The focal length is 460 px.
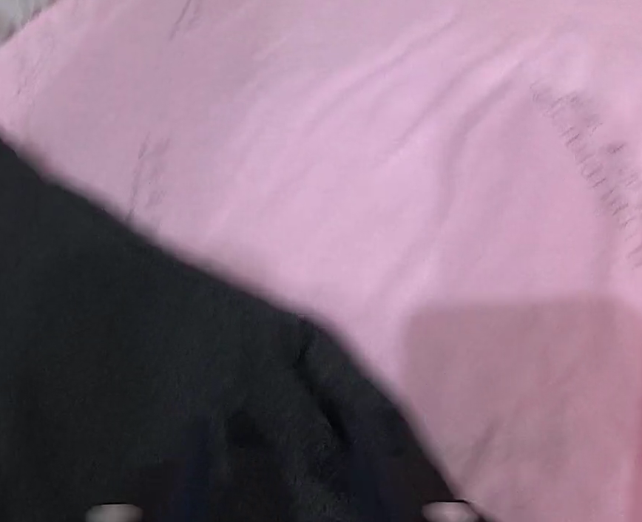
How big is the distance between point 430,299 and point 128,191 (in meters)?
0.160

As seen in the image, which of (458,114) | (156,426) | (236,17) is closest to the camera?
(156,426)

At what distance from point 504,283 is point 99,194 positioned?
0.664 feet

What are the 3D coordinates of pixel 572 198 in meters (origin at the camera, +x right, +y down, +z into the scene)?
(0.092, -0.025, 0.149)

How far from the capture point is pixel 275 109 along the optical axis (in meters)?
0.221

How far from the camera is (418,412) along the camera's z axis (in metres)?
0.123

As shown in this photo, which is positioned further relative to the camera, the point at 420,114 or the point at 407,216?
the point at 420,114

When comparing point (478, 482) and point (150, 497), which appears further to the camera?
point (478, 482)

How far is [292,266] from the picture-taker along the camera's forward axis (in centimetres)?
16.3

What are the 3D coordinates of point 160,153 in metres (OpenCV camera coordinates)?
(-0.083, -0.059, 0.228)

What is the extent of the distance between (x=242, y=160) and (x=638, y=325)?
173mm

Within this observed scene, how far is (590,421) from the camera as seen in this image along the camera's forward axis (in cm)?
10.7

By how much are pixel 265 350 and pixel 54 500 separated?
0.309ft

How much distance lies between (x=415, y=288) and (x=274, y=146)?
9.8 cm

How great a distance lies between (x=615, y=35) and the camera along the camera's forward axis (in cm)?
19.9

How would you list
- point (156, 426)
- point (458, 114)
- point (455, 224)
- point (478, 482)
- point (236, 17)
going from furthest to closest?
point (236, 17)
point (458, 114)
point (455, 224)
point (156, 426)
point (478, 482)

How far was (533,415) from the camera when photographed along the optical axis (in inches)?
4.43

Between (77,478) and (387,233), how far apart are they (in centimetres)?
13.9

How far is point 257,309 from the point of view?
14.7 centimetres

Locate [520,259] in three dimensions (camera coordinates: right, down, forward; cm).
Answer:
(6.6, -0.2, 14.1)

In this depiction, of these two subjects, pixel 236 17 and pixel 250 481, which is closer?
pixel 250 481

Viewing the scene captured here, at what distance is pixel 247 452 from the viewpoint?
0.397 feet

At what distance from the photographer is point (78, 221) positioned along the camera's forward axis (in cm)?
19.6
